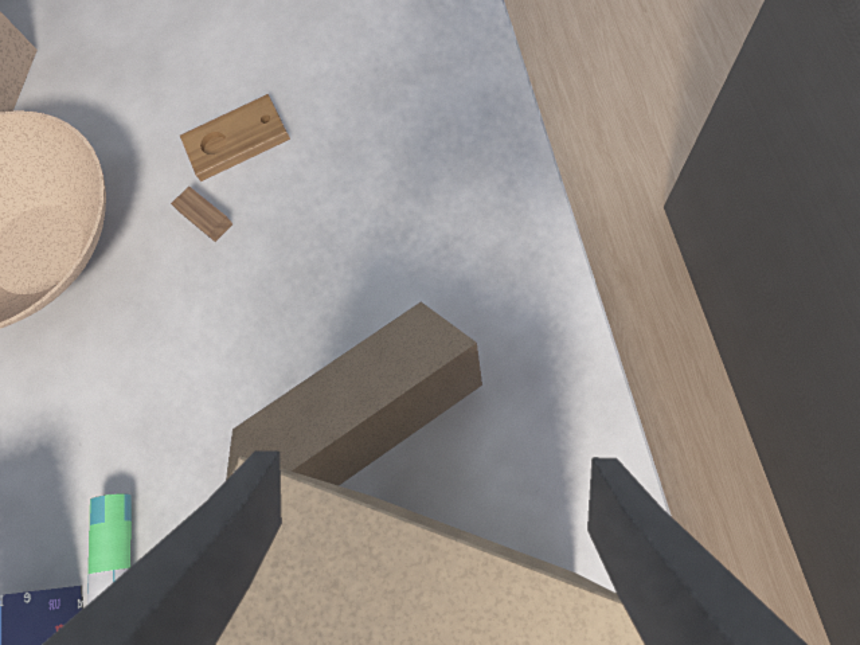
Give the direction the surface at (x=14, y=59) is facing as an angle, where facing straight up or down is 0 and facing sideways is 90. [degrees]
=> around 90°
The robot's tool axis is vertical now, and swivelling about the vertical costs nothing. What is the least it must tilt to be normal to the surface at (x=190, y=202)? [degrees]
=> around 0°
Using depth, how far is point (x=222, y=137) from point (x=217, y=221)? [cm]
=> around 7.2cm
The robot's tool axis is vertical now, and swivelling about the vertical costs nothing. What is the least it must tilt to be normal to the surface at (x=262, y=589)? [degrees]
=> around 0°
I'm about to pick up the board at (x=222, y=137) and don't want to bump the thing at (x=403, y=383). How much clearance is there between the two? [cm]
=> around 15.5cm
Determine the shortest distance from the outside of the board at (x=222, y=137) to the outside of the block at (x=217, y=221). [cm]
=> around 1.0cm
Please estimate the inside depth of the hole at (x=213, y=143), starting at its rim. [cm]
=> around 0.6cm
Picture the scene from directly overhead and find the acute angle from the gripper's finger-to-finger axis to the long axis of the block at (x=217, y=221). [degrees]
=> around 39°
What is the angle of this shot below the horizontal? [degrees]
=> around 70°
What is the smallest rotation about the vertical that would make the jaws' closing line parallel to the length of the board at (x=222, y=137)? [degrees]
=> around 27°
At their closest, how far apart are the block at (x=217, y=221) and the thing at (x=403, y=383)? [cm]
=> around 11.7cm
